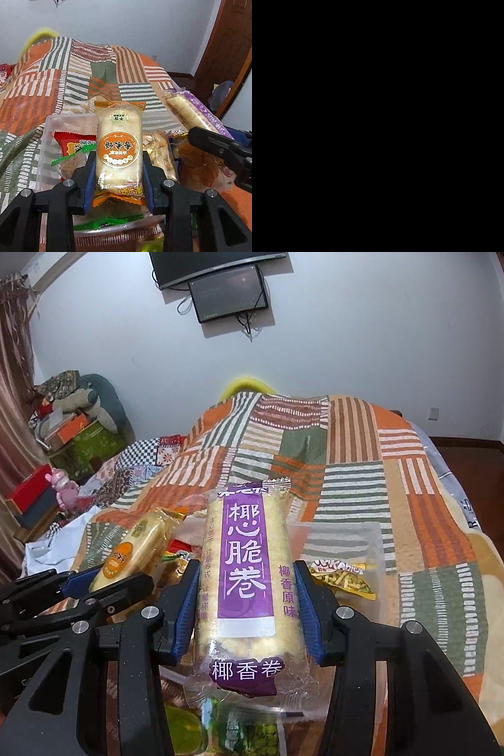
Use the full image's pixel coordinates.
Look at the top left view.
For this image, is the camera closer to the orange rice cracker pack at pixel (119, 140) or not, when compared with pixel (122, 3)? yes
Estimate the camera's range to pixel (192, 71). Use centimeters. That's 209 cm.
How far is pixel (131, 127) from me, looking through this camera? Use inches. Close to 5 in.
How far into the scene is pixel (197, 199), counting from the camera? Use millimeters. About 67 mm from the camera.
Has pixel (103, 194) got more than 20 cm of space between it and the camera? no
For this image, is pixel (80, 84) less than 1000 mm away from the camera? yes
